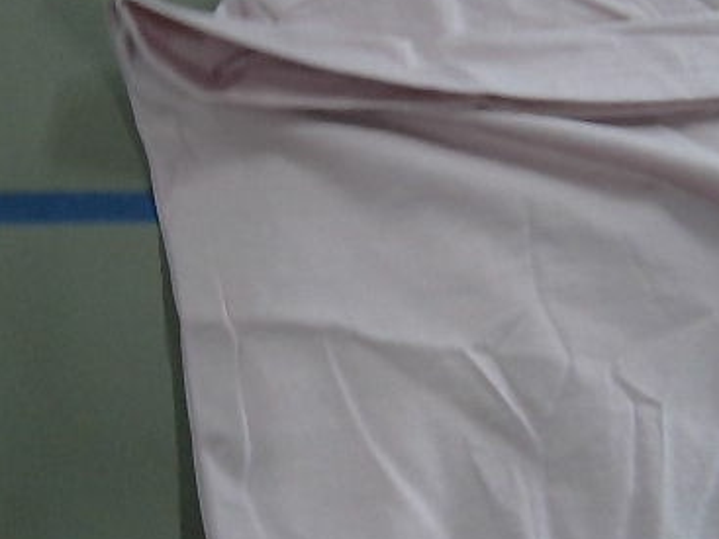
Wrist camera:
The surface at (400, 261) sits 0.275 m from the camera.
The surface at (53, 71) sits 0.274 m from the camera.
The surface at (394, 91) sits 0.291 m from the camera.
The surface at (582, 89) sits 0.306 m from the camera.
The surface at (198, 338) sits 0.258 m from the camera.
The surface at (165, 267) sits 0.263 m from the camera.
